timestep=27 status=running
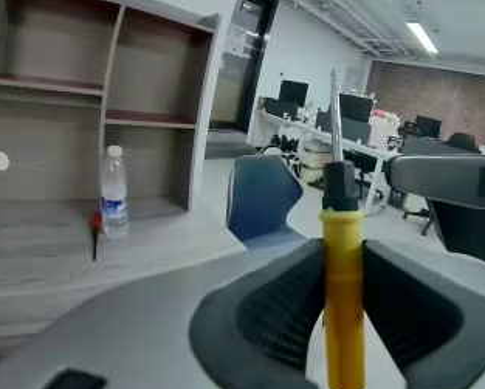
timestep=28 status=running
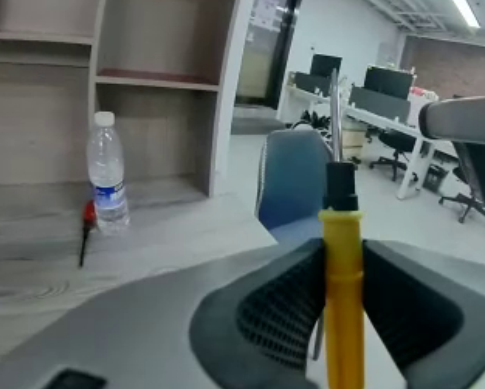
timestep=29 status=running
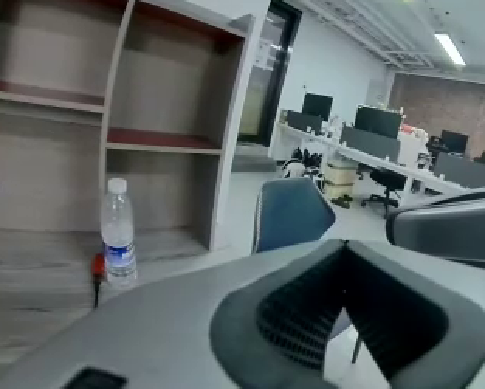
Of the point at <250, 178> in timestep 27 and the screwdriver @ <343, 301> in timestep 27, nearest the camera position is the screwdriver @ <343, 301> in timestep 27.
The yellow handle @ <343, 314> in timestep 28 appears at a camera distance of 0.1 m.
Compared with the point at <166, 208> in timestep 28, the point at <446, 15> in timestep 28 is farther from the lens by 1.6 m.
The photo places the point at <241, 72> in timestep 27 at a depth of 3.6 m.
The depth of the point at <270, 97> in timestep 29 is 3.6 m.
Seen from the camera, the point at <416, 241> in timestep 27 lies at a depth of 2.0 m.
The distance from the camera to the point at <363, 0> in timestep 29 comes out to 2.1 m.
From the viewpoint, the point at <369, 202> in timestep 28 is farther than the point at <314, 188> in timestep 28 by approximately 1.1 m.
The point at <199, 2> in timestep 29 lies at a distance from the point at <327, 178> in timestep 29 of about 2.7 m.
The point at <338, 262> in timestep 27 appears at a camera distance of 0.1 m.
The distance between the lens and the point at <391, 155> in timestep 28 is 3.1 m.
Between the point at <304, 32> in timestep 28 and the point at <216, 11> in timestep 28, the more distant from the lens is the point at <304, 32> in timestep 28.
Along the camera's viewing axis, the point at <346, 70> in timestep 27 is 4.2 m out.
